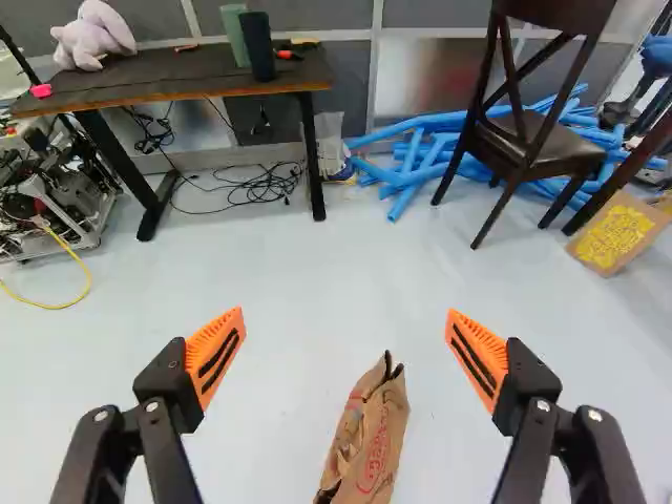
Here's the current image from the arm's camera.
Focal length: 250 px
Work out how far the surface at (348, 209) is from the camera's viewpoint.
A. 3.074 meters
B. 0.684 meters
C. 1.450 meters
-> C
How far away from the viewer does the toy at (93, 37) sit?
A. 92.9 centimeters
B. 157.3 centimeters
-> A
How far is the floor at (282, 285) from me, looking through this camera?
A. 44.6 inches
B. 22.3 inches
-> A
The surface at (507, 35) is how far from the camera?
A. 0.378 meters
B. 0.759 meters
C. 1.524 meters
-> B
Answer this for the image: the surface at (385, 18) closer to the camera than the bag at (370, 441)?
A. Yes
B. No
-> B
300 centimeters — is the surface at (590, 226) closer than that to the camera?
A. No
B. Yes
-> B
